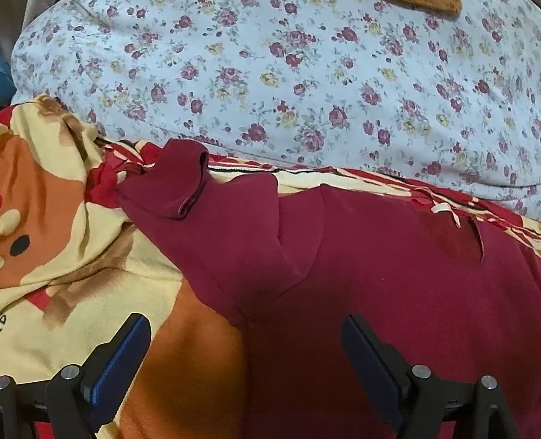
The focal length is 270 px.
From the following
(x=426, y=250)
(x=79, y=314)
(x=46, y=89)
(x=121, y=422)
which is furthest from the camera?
(x=46, y=89)

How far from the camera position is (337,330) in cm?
15.6

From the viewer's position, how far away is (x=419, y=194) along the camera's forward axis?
1.079ft

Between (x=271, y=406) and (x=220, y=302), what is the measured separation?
74 mm

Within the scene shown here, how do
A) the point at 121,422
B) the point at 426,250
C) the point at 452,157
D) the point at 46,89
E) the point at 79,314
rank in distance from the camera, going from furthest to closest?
the point at 46,89 → the point at 452,157 → the point at 426,250 → the point at 79,314 → the point at 121,422

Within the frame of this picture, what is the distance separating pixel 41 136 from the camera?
28.6 centimetres

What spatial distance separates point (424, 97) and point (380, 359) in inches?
15.42

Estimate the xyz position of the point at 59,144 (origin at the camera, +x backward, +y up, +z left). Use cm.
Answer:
(-29.4, 12.0, 30.3)

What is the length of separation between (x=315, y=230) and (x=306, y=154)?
160mm

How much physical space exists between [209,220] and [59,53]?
1.739 feet

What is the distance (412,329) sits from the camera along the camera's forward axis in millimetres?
161

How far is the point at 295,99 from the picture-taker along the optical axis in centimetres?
34.1

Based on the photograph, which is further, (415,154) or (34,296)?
(415,154)

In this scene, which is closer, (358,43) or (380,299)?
(380,299)

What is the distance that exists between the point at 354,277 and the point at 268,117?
0.247 metres

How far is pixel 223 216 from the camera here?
212 mm

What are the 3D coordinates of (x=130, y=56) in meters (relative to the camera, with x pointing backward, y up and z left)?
(-0.352, 0.286, 0.227)

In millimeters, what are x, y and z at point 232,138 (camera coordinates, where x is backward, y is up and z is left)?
(-363, 115, 52)

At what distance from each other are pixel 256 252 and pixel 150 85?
13.16 inches

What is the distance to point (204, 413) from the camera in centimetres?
11.9

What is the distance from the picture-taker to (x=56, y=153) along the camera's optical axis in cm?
28.9

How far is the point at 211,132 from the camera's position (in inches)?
14.24

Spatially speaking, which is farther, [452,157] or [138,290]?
[452,157]
